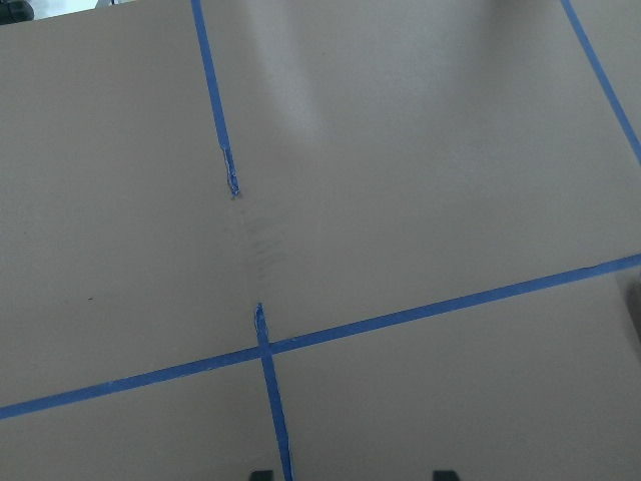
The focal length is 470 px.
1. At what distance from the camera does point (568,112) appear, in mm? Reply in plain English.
About 474 millimetres.
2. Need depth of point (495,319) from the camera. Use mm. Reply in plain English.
It's 415 millimetres away.
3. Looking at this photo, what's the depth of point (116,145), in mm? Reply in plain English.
Point (116,145) sits about 466 millimetres away.
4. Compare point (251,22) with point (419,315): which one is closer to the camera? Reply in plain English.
Point (419,315) is closer.
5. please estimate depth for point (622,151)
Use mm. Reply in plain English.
Point (622,151) sits about 461 millimetres away.
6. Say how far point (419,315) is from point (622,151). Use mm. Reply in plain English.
Roughly 266 millimetres in a straight line.
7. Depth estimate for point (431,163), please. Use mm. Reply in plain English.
The depth is 459 millimetres.
